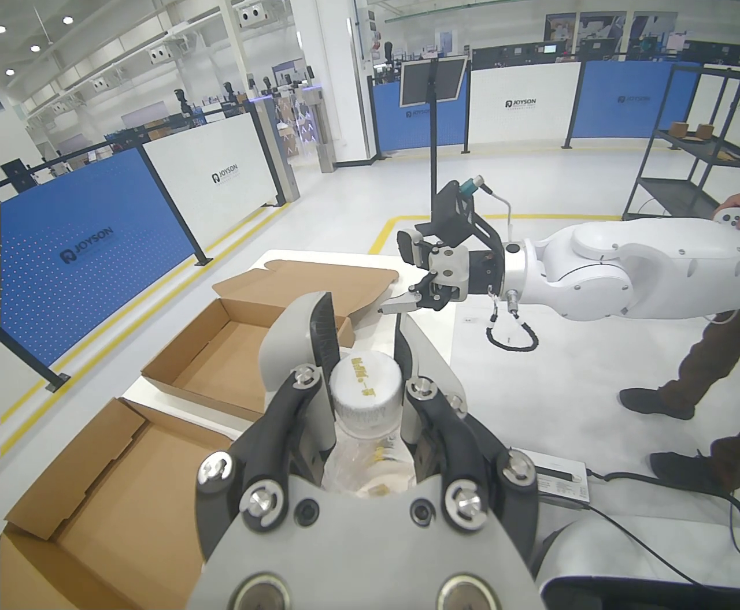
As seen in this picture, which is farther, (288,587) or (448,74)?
(448,74)

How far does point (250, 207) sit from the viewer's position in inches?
122.47

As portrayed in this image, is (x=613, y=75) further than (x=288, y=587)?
Yes

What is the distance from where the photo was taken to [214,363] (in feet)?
1.807

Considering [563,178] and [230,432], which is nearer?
[230,432]

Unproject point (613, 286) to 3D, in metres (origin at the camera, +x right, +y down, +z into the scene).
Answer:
(0.256, -0.033, 0.272)

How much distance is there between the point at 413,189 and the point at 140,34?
4.920 m

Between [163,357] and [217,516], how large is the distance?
55.7 cm

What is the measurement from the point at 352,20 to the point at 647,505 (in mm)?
5224

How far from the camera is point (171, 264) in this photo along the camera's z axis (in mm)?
2390

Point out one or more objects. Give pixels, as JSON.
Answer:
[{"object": "clear bag", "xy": [356, 461]}]

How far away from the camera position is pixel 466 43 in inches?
149.22

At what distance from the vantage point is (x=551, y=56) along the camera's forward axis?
318.0cm

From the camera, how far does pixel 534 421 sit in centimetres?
108.0

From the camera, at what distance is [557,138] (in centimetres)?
356.7

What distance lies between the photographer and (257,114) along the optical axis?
2982 millimetres

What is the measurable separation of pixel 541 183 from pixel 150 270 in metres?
3.794

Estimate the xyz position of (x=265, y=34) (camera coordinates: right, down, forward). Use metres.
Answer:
(-1.517, -4.330, 3.932)
